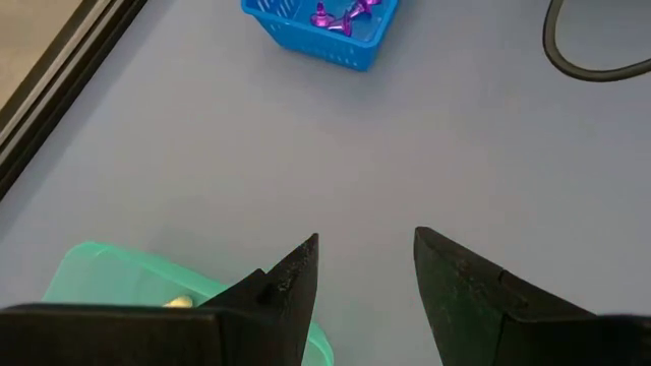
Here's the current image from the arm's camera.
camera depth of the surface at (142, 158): 0.295m.
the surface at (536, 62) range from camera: 0.274m.
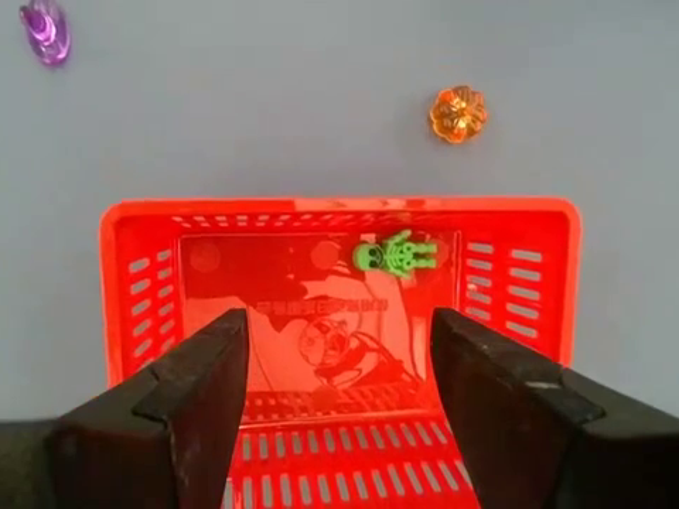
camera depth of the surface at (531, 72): 0.214m.
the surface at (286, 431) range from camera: 0.198m.
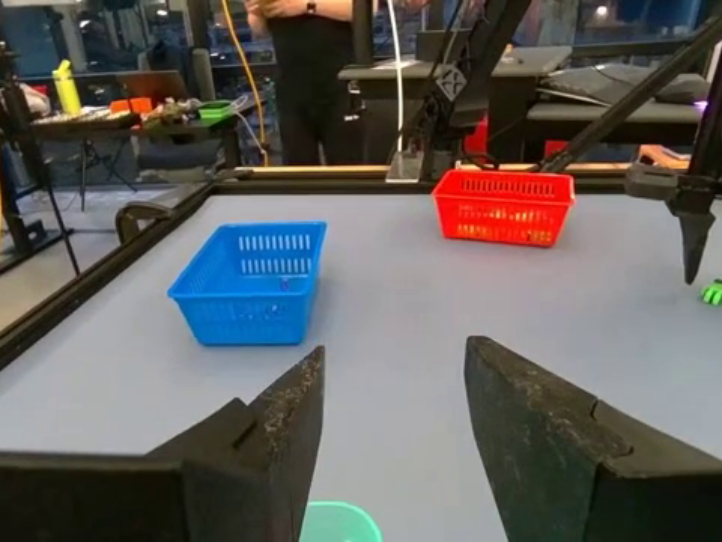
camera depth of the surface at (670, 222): 0.598m.
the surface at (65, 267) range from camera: 2.495m.
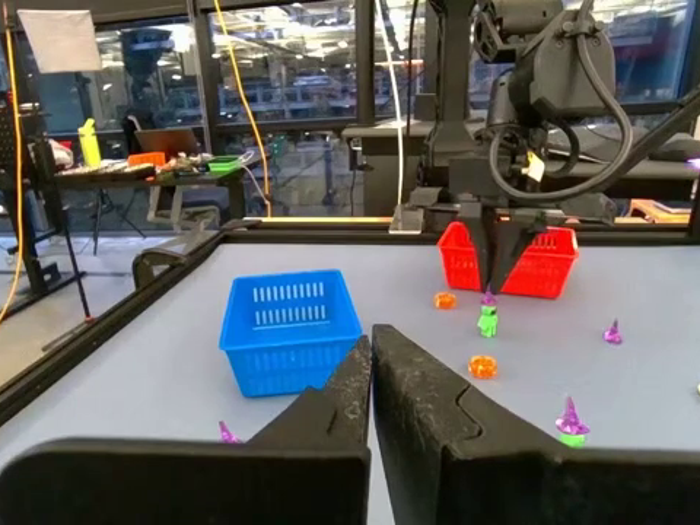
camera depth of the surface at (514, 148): 0.410m.
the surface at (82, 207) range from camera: 3.239m.
